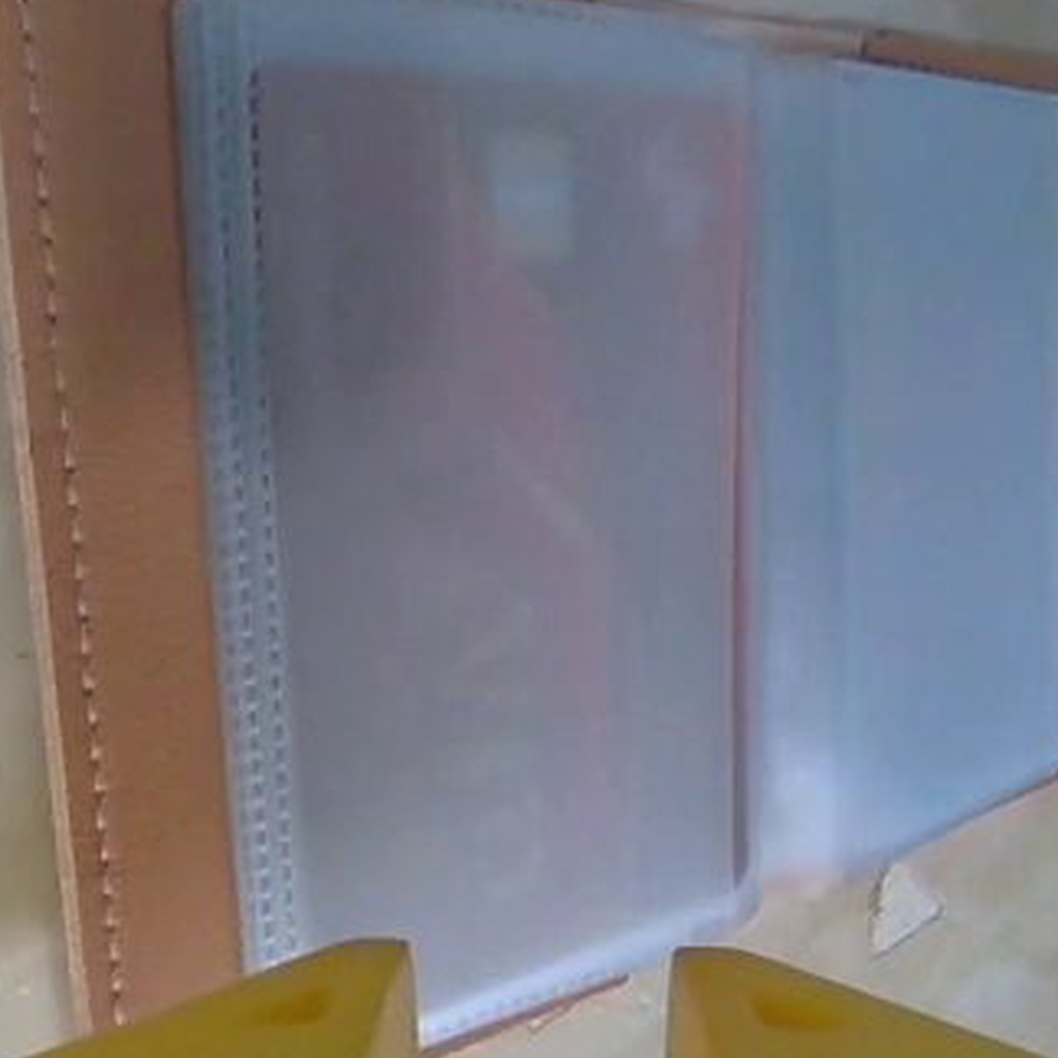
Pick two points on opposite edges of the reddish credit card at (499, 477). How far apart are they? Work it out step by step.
Physical span ≈ 7.8 cm
Opposite edges: (499, 83), (499, 905)
Span in the image = 905 - 83 = 822 px
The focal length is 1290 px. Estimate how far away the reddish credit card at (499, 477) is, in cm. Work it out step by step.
Depth = focal length * physical span / span in the image = 1290 * 7.8 / 822 = 12.2 cm
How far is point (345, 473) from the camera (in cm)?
11.1
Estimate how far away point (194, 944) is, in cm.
11.1
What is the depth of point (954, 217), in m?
0.159
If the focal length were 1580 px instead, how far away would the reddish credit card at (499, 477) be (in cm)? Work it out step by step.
Depth = focal length * physical span / span in the image = 1580 * 7.8 / 822 = 15.0 cm
